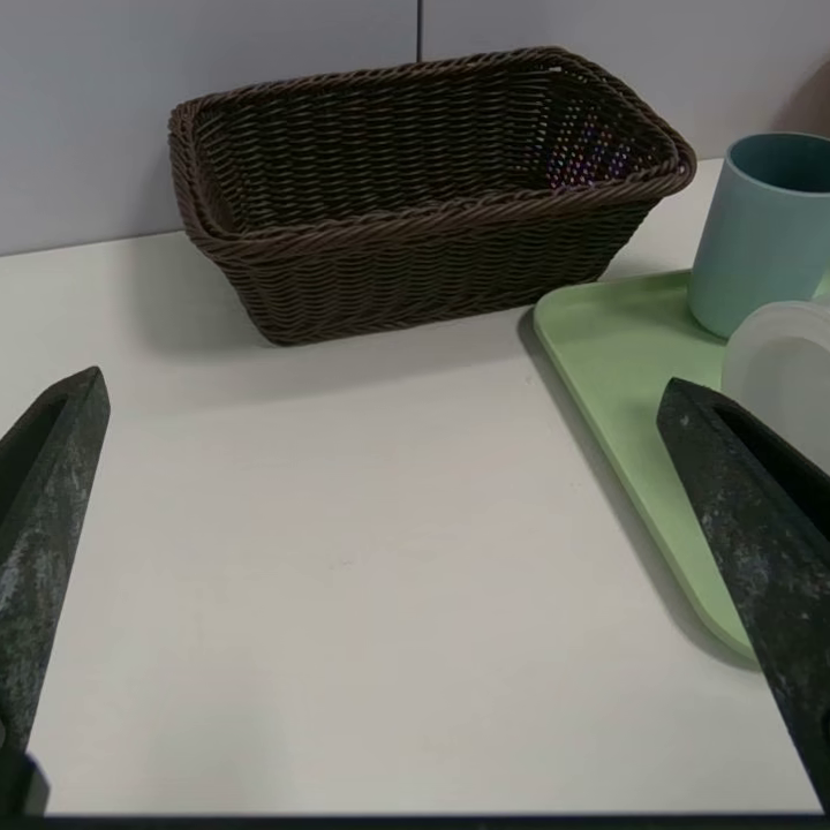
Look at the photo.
Input: If a lid made to fit the cup were put over the brown basket located at (512,203), would it be too small?
Output: Yes.
Input: If one were laid flat on top of the other, which could completely hide the other from above, the cup or the brown basket located at (512,203)?
Output: The brown basket.
Input: Is the cup lost if only the left half of the frame is kept?
Output: Yes.
